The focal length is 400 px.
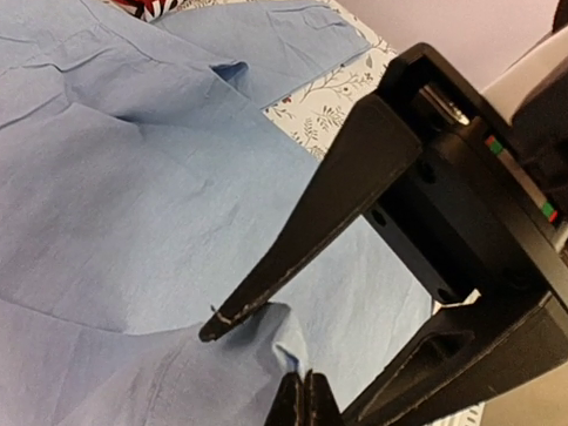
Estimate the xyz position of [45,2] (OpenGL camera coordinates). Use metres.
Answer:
(-0.251, 0.211, -0.324)

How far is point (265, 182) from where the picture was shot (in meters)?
0.394

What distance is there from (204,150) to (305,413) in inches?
12.79

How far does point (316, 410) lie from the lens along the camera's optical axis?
2.99 inches

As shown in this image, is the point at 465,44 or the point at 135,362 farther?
the point at 465,44

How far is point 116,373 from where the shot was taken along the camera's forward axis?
0.879 feet

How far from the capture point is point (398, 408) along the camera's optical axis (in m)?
0.096

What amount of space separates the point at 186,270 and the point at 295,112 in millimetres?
228

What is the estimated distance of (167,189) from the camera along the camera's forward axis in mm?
340

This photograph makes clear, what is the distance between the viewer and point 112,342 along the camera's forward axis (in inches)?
10.82

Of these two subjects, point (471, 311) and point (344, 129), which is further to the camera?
point (471, 311)

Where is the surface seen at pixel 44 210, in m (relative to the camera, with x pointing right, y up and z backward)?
(-0.188, -0.001, -0.276)

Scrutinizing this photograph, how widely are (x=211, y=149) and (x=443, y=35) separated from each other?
18.21 inches

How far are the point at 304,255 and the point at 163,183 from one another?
26.8 centimetres

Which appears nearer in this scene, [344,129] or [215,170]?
[344,129]

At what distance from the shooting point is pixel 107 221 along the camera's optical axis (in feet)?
0.998

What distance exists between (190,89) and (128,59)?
0.266 ft

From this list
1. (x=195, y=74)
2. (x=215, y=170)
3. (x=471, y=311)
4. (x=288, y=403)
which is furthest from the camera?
(x=215, y=170)

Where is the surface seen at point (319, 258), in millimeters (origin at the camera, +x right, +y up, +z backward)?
(35, -45, -391)

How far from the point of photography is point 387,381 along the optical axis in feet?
0.388

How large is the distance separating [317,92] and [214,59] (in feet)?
0.472

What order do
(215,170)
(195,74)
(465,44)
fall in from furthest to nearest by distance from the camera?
(465,44) → (215,170) → (195,74)

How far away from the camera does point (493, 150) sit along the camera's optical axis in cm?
9.6
